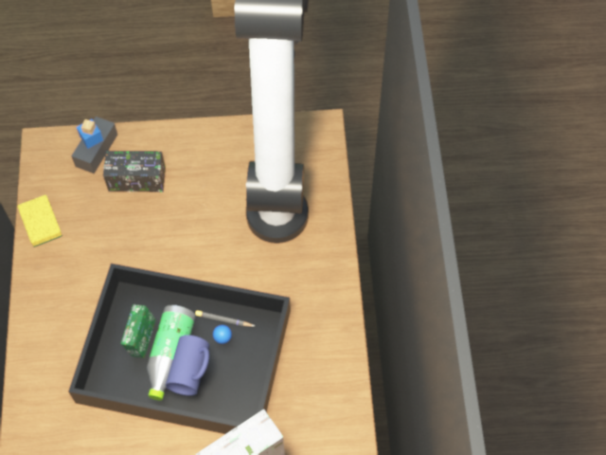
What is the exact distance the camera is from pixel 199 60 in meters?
3.521

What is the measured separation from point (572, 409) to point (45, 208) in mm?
1541

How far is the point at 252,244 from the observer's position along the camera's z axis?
2399 millimetres

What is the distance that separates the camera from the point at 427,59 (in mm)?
3513

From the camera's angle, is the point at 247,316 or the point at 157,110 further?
the point at 157,110

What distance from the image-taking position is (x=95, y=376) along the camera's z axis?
7.381 ft

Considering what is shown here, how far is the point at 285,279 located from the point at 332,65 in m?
1.327

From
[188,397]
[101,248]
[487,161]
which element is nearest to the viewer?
[188,397]

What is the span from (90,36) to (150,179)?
1330 mm

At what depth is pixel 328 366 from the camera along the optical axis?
225.8 centimetres

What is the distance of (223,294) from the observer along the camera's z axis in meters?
2.292

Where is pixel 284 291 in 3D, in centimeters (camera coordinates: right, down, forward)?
(-4.1, 14.2, 234.3)

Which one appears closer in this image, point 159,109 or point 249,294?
point 249,294

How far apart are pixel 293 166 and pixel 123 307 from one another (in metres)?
0.492

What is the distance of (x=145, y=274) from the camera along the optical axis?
2287 millimetres

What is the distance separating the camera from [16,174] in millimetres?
3317

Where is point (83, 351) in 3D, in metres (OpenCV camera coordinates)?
(-0.458, 0.258, 2.200)
